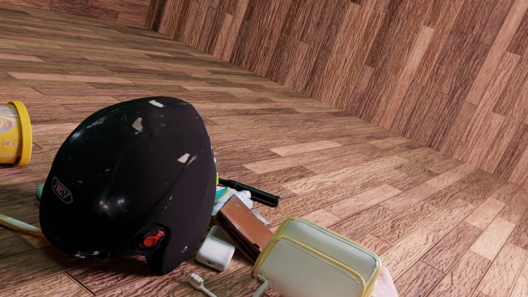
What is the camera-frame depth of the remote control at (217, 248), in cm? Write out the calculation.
Edge pixels: (218, 225), (199, 263)
Actual size across the line of sight ~ 7.2 cm
Apparent size = sqrt((218 - 199)**2 + (263 - 225)**2) = 42 px
Focal length ~ 550 px
Depth = focal length * actual size / apparent size = 550 * 7.2 / 42 = 94.3 cm
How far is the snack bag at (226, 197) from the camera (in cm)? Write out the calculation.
Edge pixels: (210, 221), (252, 200)
Actual size across the line of sight ~ 9.4 cm
Apparent size = sqrt((252 - 210)**2 + (221 - 200)**2) = 47 px
Depth = focal length * actual size / apparent size = 550 * 9.4 / 47 = 110.0 cm
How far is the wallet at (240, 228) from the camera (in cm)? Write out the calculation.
Edge pixels: (222, 206), (263, 248)
Actual size across the line of sight ~ 10.5 cm
Apparent size = sqrt((263 - 222)**2 + (248 - 206)**2) = 59 px
Depth = focal length * actual size / apparent size = 550 * 10.5 / 59 = 97.9 cm
